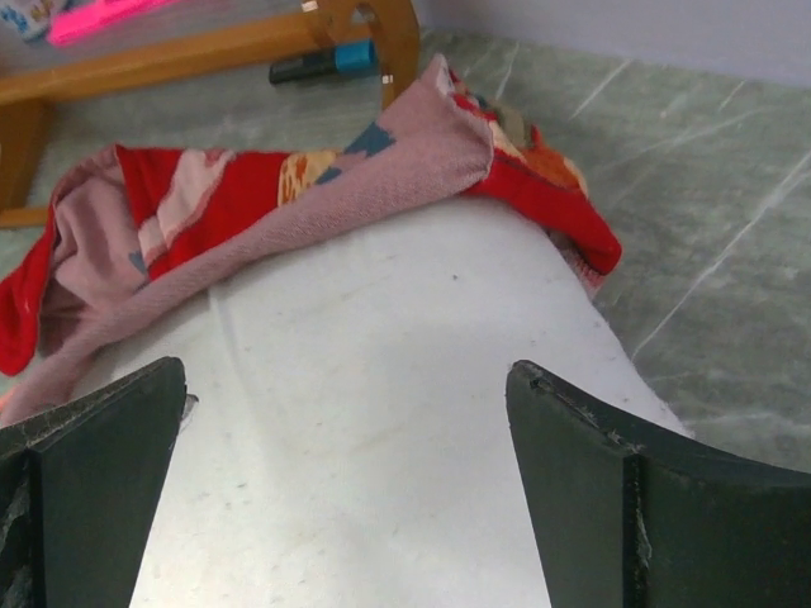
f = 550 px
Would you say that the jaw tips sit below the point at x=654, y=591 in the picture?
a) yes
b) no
b)
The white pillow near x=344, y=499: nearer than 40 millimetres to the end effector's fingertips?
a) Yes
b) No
b)
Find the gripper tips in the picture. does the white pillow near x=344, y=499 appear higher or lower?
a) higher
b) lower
b)
